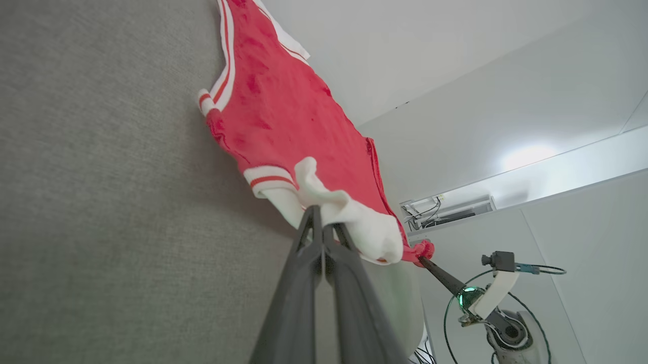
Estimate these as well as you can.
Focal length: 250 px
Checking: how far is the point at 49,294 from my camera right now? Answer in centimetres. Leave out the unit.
10.1
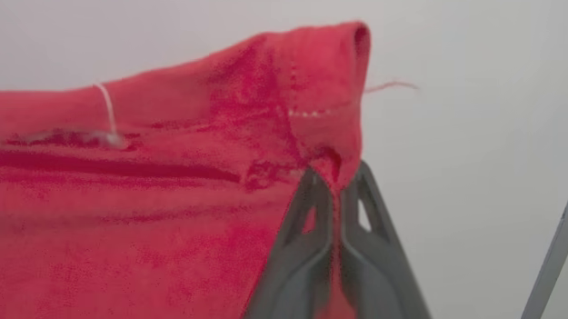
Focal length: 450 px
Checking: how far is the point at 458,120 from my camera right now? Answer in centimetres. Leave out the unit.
32.3
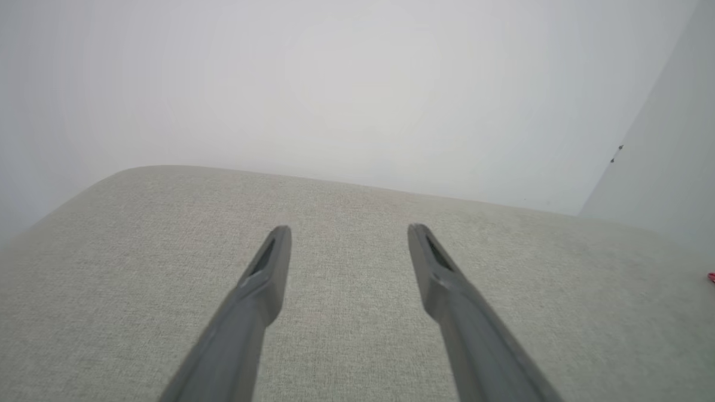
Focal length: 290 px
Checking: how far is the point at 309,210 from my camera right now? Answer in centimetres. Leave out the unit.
40.0
